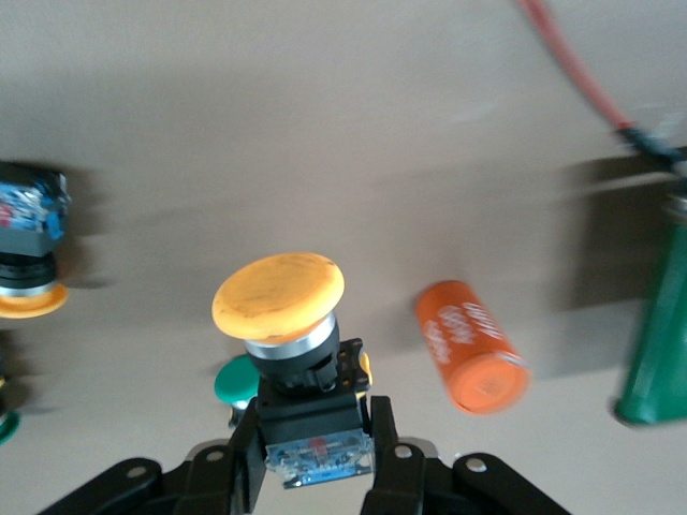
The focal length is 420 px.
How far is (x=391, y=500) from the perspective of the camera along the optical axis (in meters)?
0.089

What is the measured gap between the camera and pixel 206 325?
0.284 meters

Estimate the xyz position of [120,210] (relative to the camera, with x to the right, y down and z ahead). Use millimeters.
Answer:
(-130, -30, 238)

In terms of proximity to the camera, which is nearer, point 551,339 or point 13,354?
point 13,354

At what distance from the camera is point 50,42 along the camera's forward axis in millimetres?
194

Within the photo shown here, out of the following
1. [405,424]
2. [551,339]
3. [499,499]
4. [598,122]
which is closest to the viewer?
[499,499]

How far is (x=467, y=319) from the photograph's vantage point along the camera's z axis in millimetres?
251

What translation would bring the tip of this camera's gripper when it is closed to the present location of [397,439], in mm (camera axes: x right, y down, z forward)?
(26, -8, -37)

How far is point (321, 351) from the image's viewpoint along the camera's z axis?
0.406 ft

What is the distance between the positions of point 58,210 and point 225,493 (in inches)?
7.80

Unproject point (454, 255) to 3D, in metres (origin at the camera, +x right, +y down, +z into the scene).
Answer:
(0.072, -0.004, 0.279)

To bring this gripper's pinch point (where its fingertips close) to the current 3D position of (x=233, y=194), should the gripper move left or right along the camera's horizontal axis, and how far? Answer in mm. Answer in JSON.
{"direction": "left", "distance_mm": 55}

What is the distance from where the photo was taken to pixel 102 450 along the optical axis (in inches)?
12.99

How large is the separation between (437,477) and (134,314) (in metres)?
0.231

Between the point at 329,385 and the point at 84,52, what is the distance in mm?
196

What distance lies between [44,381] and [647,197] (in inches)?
16.96

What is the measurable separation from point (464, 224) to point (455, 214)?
0.033ft

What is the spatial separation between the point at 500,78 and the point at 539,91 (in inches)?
0.99

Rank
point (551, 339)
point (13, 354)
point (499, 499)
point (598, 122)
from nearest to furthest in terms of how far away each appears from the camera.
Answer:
point (499, 499)
point (598, 122)
point (13, 354)
point (551, 339)

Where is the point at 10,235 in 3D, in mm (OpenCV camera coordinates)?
(-172, -14, 210)

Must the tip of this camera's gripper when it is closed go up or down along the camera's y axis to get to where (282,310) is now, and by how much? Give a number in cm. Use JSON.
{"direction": "up", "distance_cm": 4.9}

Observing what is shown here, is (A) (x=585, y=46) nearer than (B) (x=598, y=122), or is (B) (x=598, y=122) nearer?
(A) (x=585, y=46)

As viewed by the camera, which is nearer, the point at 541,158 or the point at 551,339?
the point at 541,158

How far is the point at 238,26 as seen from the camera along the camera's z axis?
7.86 inches

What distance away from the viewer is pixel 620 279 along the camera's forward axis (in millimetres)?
303

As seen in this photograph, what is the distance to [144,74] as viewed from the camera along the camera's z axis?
0.205 m

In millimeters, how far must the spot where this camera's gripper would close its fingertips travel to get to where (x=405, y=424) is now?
217
